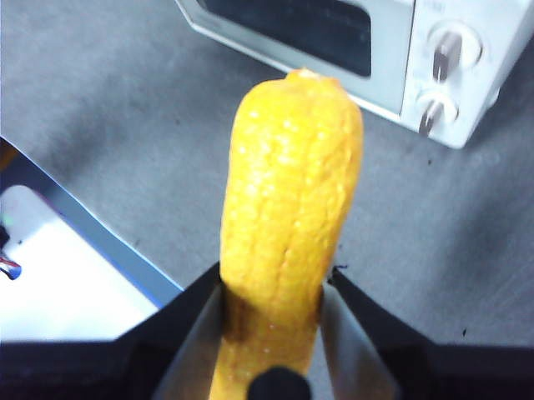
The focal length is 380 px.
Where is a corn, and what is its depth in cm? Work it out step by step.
Location: (289, 224)
Edges: (221, 230), (336, 243)
Apparent span = √((336 − 221)² + (243 − 230)²) = 116 px
Physical span ≈ 3.3 cm
Depth = focal length × physical span ÷ apparent span = 380 × 3.3 ÷ 116 = 10.8 cm
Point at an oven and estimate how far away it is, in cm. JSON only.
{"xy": [392, 50], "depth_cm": 29.8}
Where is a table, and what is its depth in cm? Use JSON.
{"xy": [126, 101], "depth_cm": 51.6}
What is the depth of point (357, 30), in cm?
30.4
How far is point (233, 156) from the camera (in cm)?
10.1
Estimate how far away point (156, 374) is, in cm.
6.8
